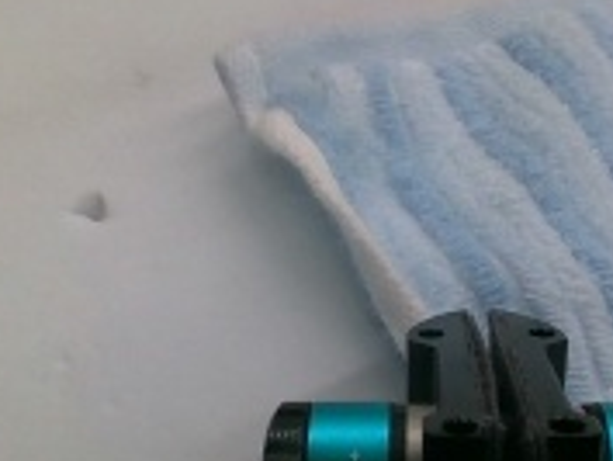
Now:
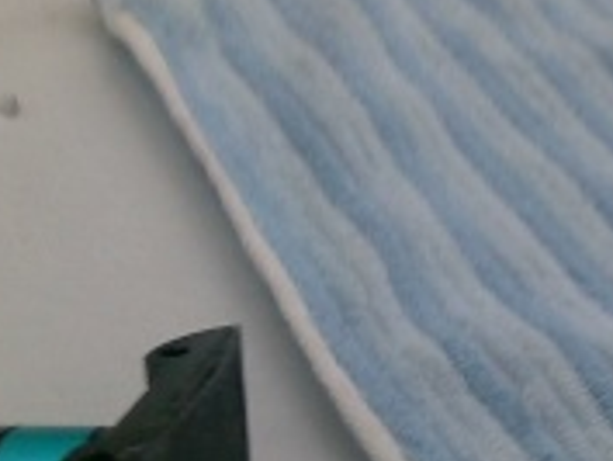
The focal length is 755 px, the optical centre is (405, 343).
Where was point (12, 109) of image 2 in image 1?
[98, 211]
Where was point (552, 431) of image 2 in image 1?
out of view
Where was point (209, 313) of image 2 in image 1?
out of view
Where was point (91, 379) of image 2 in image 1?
out of view
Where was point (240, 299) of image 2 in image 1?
out of view
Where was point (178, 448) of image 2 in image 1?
on the gripper
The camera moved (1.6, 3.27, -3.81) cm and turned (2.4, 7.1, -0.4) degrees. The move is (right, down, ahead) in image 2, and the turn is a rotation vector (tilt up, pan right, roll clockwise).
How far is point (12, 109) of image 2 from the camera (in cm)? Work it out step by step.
Same point in image 1: (98, 211)
Lens distortion: small
Without the rotation = (98, 211) rotated by (-2.4, -7.1, 0.4) degrees = (-14, 234)
Shift in y = 234 − 109 = 125 px
Pixels from centre = 234 − 343 = -109 px
Depth = (focal length × move down − pixels from centre × move ahead) / shift = (755 × 3.27 − (-109) × (-3.81)) / 125 = (2468.85 − 415.29) / 125 = 2053.56 / 125 = 16.4 cm
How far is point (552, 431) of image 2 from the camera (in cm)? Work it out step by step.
Same point in image 1: out of view, so can't triangulate
Depth by eye ≈ 14.3 cm
